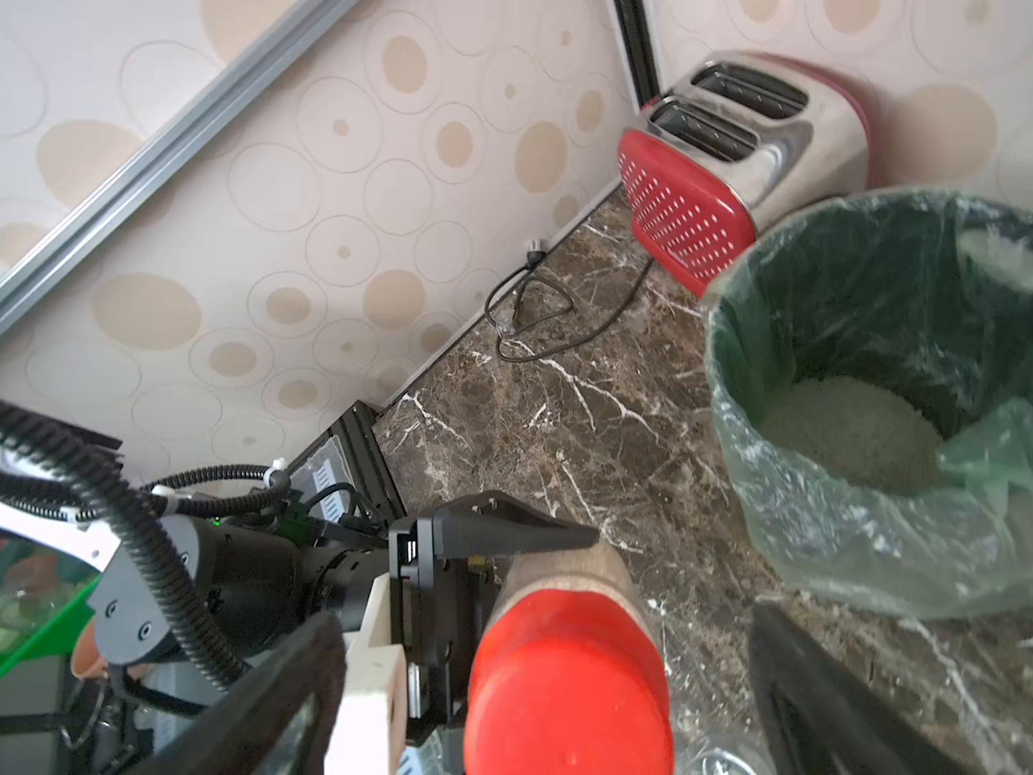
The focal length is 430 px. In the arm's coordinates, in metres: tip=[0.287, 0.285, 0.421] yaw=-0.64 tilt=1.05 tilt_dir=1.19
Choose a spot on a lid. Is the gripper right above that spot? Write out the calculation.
Lid: pixel (565, 686)
Where the gripper would land: (617, 640)
Offset right in the image ≈ -0.014 m
Offset up in the image ≈ -0.012 m
Image right, in the arm's axes = (cos(yaw), sin(yaw)) = (cos(-0.64), sin(-0.64)) = (0.802, -0.597)
Image up, in the arm's axes = (-sin(yaw), cos(yaw)) = (0.597, 0.802)
Move = offset right × image right + offset up × image up = -0.014 × (0.802, -0.597) + (-0.012) × (0.597, 0.802) = (-0.018, -0.001) m
Goal = tip + move = (0.287, 0.285) + (-0.018, -0.001) = (0.269, 0.284) m
Length of the move = √((-0.018)² + (-0.001)²) = 0.018 m
Lined up (within 0.02 m)? 0.018 < 0.02, so yes
